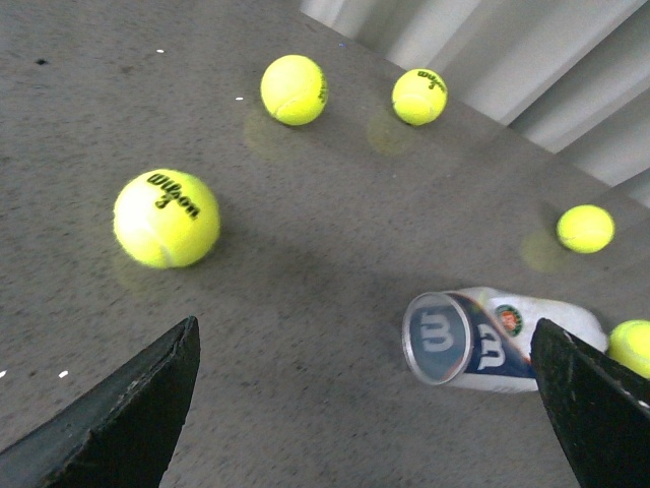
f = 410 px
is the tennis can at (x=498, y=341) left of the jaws no
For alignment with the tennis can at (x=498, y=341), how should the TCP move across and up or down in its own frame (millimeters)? Go 128 mm to the right and 152 mm down.
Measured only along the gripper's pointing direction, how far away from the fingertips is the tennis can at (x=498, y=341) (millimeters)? 162 mm along the approach axis.
